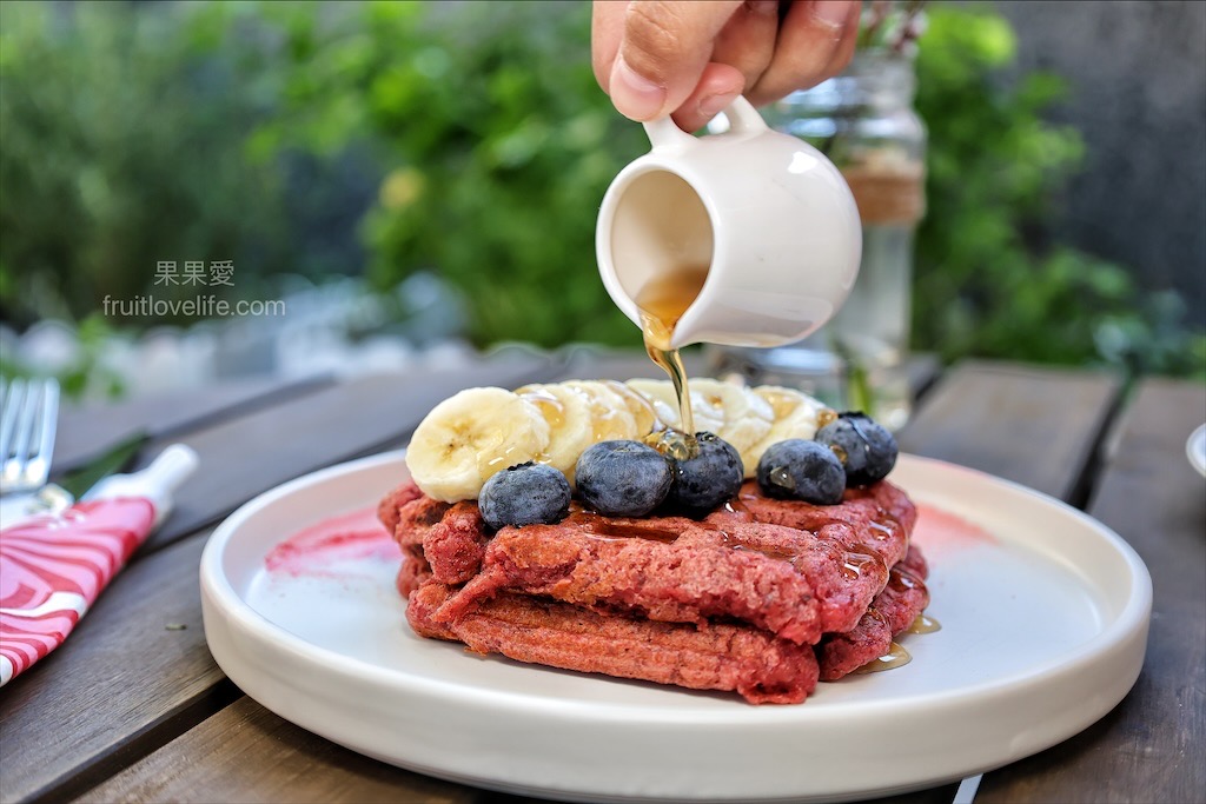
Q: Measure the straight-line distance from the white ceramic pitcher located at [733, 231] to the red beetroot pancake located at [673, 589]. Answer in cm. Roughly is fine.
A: 7 cm
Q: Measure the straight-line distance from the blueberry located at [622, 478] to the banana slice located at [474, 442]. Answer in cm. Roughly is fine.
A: 3 cm
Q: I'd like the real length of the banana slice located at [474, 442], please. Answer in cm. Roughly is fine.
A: 3 cm
